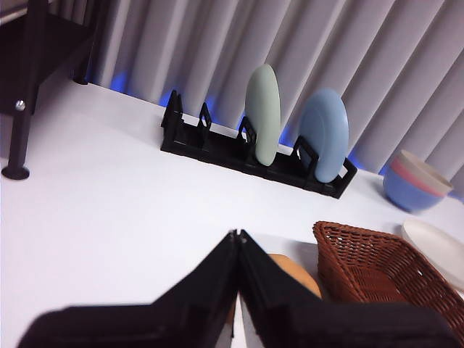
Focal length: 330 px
### what correction lines the end effector up with the basket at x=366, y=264? horizontal and vertical
right: 7.6 inches; down: 9.1 inches

